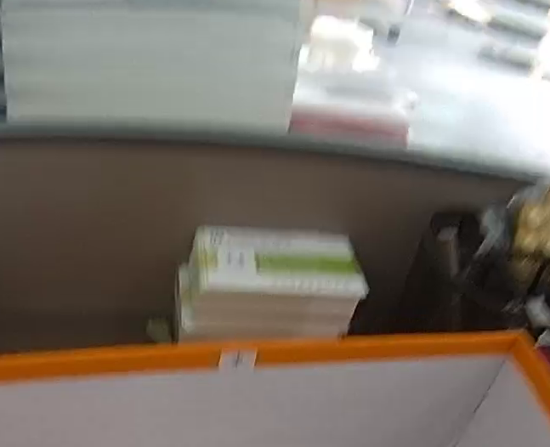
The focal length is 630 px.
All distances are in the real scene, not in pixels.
What is the Euclidean distance between the point at column 134, row 359 and the point at column 378, row 70? Use a full sentence.
The point at column 134, row 359 and the point at column 378, row 70 sit about 211 millimeters from each other.
Is the point at column 350, row 308 in excess of 540 millimeters from the lens?
no
Please report the distance between the lens and the point at column 378, row 70. Use a full sentence.
The distance between the lens and the point at column 378, row 70 is 349 millimeters.
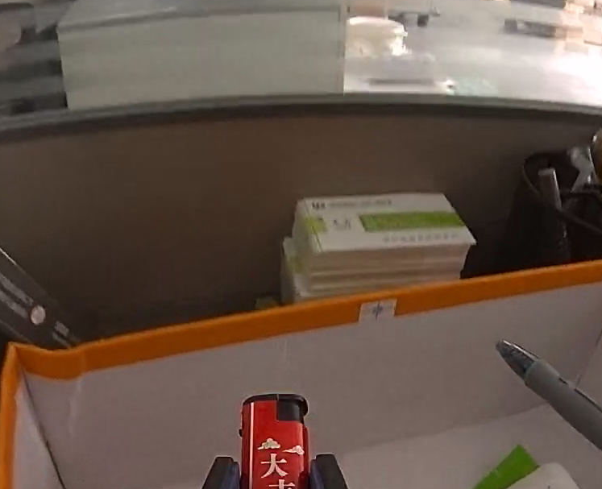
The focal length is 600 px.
What is the Euclidean distance between the point at column 72, row 221 and the point at column 592, row 304? Use a full sentence.
The point at column 72, row 221 and the point at column 592, row 304 sit about 288 millimeters from each other.
Is the point at column 72, row 221 in excess of 190 millimeters from the lens?
yes
Please report the distance between the lens and the point at column 44, row 102. Use a full sentence.
The distance between the lens and the point at column 44, row 102 is 305 millimeters.
